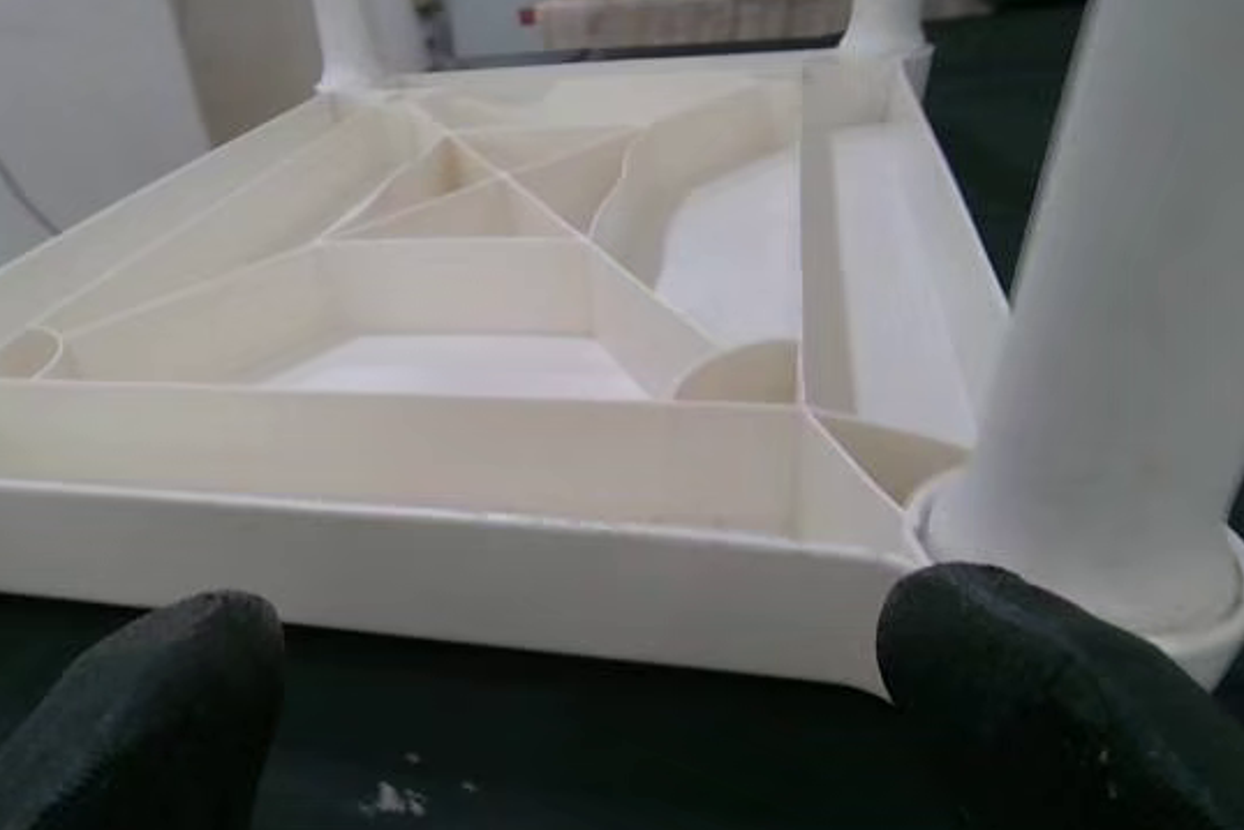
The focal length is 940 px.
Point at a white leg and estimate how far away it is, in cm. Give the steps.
Pixel: (884, 21)
Edge pixels: (852, 15), (921, 15)
Size in the image = 921 - 852 = 69 px
True size ~ 3.5 cm
Depth = focal length * true size / size in the image = 940 * 3.5 / 69 = 47.7 cm
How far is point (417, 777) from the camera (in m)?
0.168
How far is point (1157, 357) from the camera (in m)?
0.112
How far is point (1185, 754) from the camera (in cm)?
6.3
